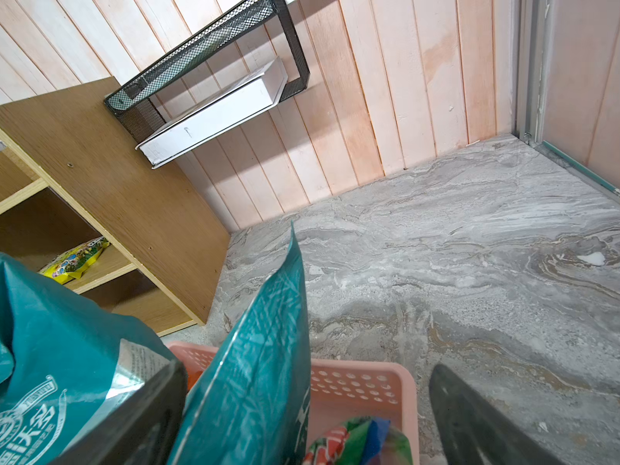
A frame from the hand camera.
Q1. Is the teal fertilizer bag at (67, 359) positioned to the left or right of the gripper in this frame?
A1. left

Q2. Should the jaws be shifted right to match up with the pink basket at (353, 388)?
A2. yes

Q3. What is the projected distance from the fingertips to the pink basket at (353, 388) along the approach direction?
A3. 11.1 centimetres

